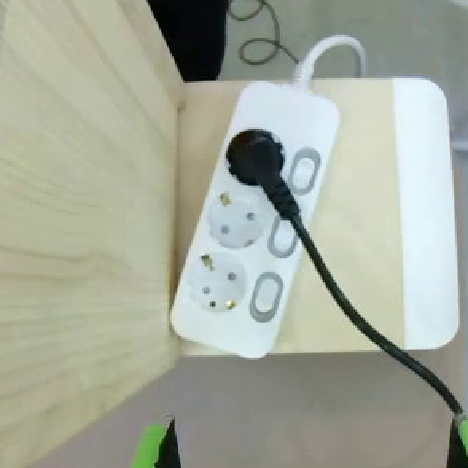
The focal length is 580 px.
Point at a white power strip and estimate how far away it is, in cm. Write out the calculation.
Position in the image: (245, 252)
Edges: (215, 348), (298, 87)
Size in pixels = sqrt((298 - 215)**2 + (348 - 87)**2) = 274 px
Real size ~ 18.1 cm
Distance from the camera = focal length * real size / size in pixels = 580 * 18.1 / 274 = 38.3 cm
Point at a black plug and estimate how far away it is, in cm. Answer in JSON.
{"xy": [253, 152], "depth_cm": 34.6}
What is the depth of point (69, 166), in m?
0.186
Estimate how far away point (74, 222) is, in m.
0.194
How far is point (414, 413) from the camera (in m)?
0.457
